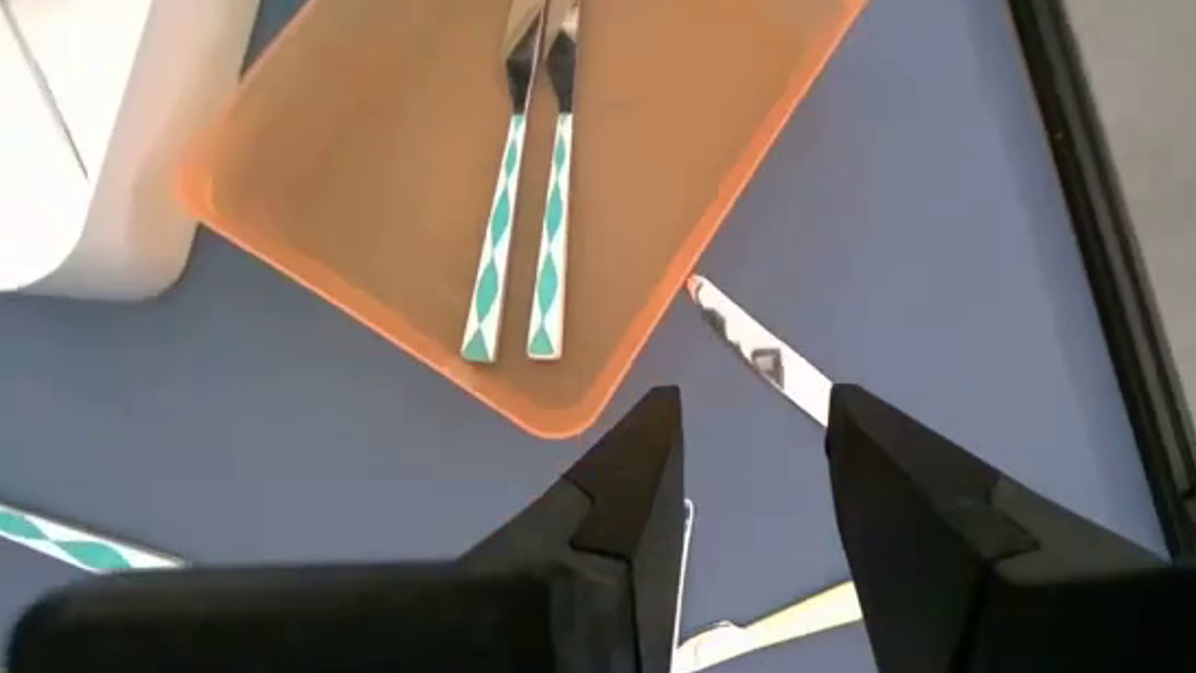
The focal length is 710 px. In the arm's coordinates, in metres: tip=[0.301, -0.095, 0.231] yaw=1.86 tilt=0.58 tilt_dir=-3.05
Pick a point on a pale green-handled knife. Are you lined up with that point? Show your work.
Pale green-handled knife: pixel (524, 36)
Spot straight below the gripper: (638, 449)
Gap right in the picture: about -0.061 m
Gap up in the picture: about 0.202 m
Picture right, in the arm's axes = (cos(yaw), sin(yaw)) = (cos(1.86), sin(1.86)) = (-0.285, 0.958)
Picture up, in the arm's axes = (-sin(yaw), cos(yaw)) = (-0.958, -0.285)
Move = gap right * picture right + gap up * picture up = -0.061 * (-0.285, 0.958) + 0.202 * (-0.958, -0.285) = (-0.176, -0.116) m
Goal = tip + move = (0.301, -0.095) + (-0.176, -0.116) = (0.125, -0.211) m
Length of the move = sqrt((-0.176)^2 + (-0.116)^2) = 0.211 m
Lined up (within 0.02 m)? 0.211 >= 0.02, so no
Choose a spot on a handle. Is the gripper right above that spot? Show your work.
Handle: pixel (548, 290)
Spot straight below the gripper: (638, 449)
Gap right in the picture: about -0.043 m
Gap up in the picture: about 0.072 m
Picture right, in the arm's axes = (cos(yaw), sin(yaw)) = (cos(1.86), sin(1.86)) = (-0.285, 0.958)
Picture up, in the arm's axes = (-sin(yaw), cos(yaw)) = (-0.958, -0.285)
Move = gap right * picture right + gap up * picture up = -0.043 * (-0.285, 0.958) + 0.072 * (-0.958, -0.285) = (-0.057, -0.062) m
Goal = tip + move = (0.301, -0.095) + (-0.057, -0.062) = (0.244, -0.157) m
Length of the move = sqrt((-0.057)^2 + (-0.062)^2) = 0.084 m
Lined up (within 0.02 m)? 0.084 >= 0.02, so no
